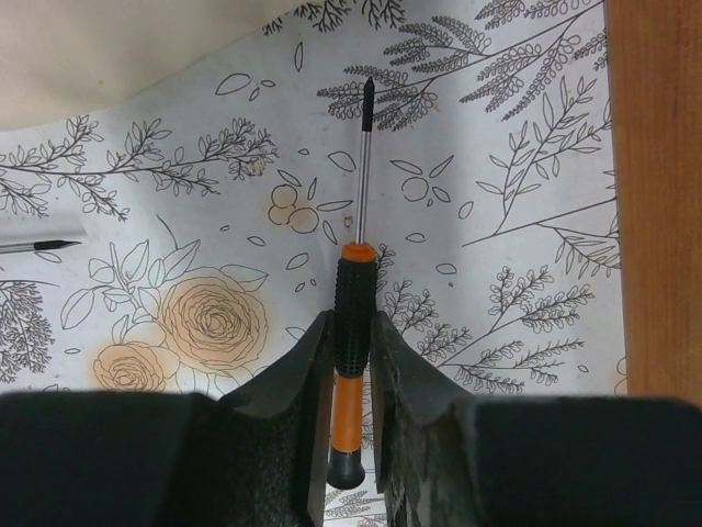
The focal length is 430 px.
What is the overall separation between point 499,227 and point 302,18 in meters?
0.086

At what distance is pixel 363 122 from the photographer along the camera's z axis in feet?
0.418

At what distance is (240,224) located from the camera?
0.140 m

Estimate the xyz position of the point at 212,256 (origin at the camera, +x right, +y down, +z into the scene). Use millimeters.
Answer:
(-48, -4, 144)

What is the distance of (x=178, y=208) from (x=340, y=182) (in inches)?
2.09

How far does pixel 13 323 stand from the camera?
0.505 ft

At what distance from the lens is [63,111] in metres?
0.127

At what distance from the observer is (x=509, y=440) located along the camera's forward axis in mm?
32

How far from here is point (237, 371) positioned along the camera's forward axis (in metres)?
0.160

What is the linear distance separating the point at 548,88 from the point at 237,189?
9.8 cm

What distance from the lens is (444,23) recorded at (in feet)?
0.389

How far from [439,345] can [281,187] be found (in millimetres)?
78

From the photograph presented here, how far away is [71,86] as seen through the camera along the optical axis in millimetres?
119

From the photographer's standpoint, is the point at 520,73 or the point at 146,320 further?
the point at 146,320

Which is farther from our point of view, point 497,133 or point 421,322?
point 421,322

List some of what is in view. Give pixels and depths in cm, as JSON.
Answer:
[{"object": "small black-and-orange screwdriver", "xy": [354, 295], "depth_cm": 13.7}]

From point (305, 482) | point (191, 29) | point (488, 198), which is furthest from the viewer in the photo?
point (488, 198)

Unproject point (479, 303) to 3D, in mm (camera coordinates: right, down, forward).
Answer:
(43, 12, 149)
